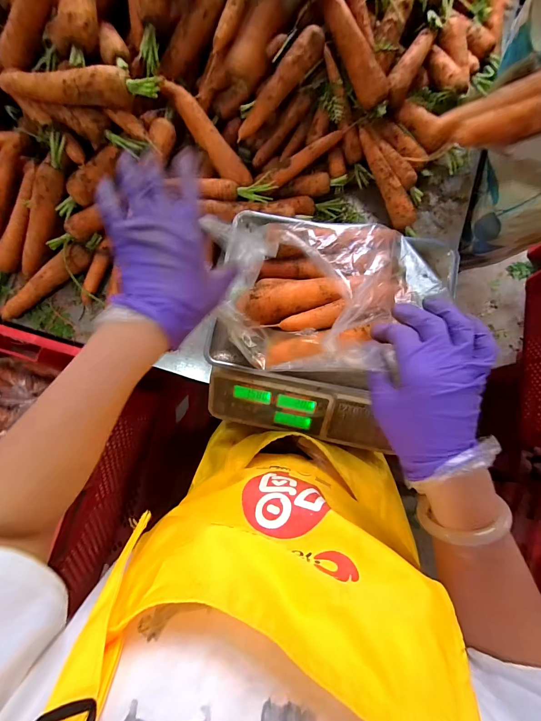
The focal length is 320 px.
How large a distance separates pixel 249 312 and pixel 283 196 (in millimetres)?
310

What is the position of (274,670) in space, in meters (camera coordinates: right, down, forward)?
(0.002, 0.165, 0.168)

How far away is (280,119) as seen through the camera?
549mm

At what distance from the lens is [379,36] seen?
0.507 metres

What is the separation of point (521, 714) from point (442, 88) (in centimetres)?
78.8

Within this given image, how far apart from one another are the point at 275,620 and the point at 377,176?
61.8cm

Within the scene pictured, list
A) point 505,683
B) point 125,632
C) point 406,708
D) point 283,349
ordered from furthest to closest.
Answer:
1. point 283,349
2. point 505,683
3. point 125,632
4. point 406,708

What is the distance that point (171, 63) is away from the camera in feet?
1.584

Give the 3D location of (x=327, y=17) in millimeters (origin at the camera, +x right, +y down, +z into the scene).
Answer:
(85, -515, 473)

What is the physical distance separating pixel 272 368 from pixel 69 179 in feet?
1.540

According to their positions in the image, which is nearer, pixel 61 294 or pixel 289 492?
pixel 289 492

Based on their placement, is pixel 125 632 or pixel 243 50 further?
pixel 243 50

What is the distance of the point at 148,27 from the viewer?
44.4 cm

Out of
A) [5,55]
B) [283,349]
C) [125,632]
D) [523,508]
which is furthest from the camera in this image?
[523,508]

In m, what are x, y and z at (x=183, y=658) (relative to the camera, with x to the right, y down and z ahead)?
(-0.045, 0.155, 0.164)

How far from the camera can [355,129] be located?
53.4 cm

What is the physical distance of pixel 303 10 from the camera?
18.93 inches

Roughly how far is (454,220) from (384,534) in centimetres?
54.7

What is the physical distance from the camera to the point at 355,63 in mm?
485

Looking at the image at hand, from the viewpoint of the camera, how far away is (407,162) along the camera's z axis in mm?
549

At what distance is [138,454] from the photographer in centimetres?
80.7

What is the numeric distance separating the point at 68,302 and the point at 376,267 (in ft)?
1.838

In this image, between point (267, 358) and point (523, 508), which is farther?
point (523, 508)
